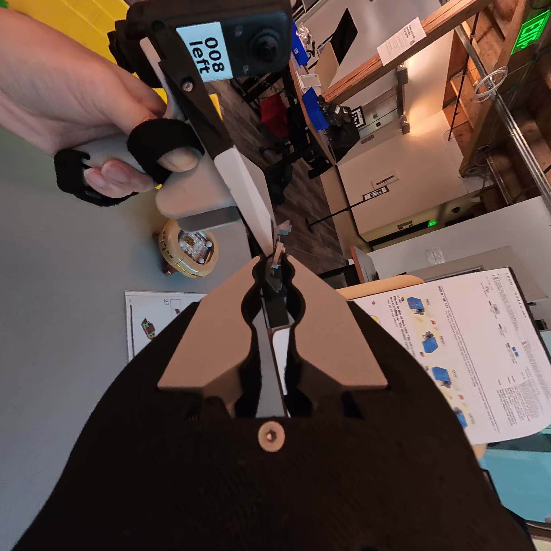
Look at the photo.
Would you say the spot at pixel (198, 83) lies more than 200 millimetres from where the camera is? Answer yes or no. no
Where along the depth axis is the spot at pixel (137, 240), counting from the camera? Measure in mm. 340 millimetres
Please tell me the depth of the spot at pixel (25, 243) as seen from the camera. Measure in mm. 237 millimetres
Depth estimate for the spot at pixel (182, 4), please. Measure in mm. 152 millimetres
So how far away from us is the spot at pixel (177, 284) in this picture? Measure in mm. 374 millimetres
